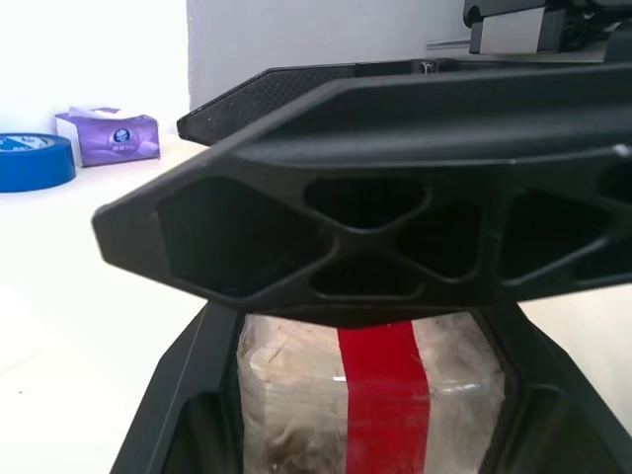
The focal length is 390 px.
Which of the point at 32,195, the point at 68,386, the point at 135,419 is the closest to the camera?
the point at 135,419

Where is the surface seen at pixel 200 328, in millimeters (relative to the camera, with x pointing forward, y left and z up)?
(70, 21, -16)

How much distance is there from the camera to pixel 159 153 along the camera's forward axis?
0.64 meters

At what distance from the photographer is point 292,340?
0.07m

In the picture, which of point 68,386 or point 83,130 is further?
point 83,130

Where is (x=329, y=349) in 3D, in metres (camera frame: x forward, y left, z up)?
(0.066, -0.002, -0.019)

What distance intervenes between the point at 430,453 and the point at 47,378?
23.3 cm

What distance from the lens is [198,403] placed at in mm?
58

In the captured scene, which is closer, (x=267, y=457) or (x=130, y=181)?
(x=267, y=457)

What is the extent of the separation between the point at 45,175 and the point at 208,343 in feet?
1.72

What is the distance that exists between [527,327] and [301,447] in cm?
4.4

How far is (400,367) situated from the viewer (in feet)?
0.21

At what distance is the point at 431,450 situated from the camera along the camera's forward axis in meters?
0.06

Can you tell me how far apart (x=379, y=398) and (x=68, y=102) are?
72.3 centimetres

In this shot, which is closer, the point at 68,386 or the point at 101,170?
the point at 68,386

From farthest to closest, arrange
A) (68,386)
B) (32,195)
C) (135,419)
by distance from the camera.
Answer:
(32,195)
(68,386)
(135,419)

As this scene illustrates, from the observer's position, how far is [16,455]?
177 mm

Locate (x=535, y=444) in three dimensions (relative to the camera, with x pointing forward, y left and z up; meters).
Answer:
(0.060, -0.034, -0.032)

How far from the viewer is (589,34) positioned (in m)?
0.07

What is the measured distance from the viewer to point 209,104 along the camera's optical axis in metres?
0.10

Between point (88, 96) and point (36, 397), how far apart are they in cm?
58.3

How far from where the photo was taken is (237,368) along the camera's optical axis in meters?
0.06
